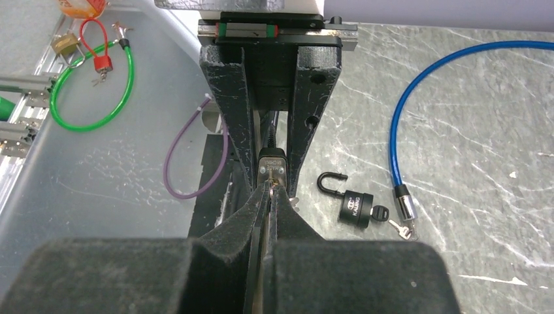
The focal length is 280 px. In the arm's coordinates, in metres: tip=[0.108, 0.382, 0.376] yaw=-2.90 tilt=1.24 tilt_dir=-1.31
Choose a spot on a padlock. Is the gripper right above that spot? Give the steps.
Padlock: at (357, 212)
Spot straight below the gripper: (296, 243)
Gap right in the picture ≈ 0.102 m
Gap up in the picture ≈ 0.046 m
Picture right, in the arm's axes = (cos(yaw), sin(yaw)) = (cos(-2.90), sin(-2.90)) = (-0.971, -0.239)
Picture up, in the arm's axes = (-sin(yaw), cos(yaw)) = (0.239, -0.971)
Move = gap right × picture right + gap up × picture up = 0.102 × (-0.971, -0.239) + 0.046 × (0.239, -0.971) = (-0.088, -0.069) m
Target = tip + move = (0.108, 0.382) + (-0.088, -0.069) = (0.020, 0.313) m
Distance to move = √((-0.088)² + (-0.069)²) = 0.112 m
Lined up (within 0.02 m)? 0.112 ≥ 0.02, so no
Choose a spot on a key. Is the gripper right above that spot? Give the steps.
Key: at (404, 232)
Spot straight below the gripper: (296, 243)
Gap right in the picture ≈ 0.184 m
Gap up in the picture ≈ 0.015 m
Picture right, in the arm's axes = (cos(yaw), sin(yaw)) = (cos(-2.90), sin(-2.90)) = (-0.971, -0.239)
Picture up, in the arm's axes = (-sin(yaw), cos(yaw)) = (0.239, -0.971)
Move = gap right × picture right + gap up × picture up = 0.184 × (-0.971, -0.239) + 0.015 × (0.239, -0.971) = (-0.175, -0.059) m
Target = tip + move = (0.108, 0.382) + (-0.175, -0.059) = (-0.067, 0.323) m
Distance to move = √((-0.175)² + (-0.059)²) = 0.185 m
Lined up (within 0.02 m)? 0.185 ≥ 0.02, so no
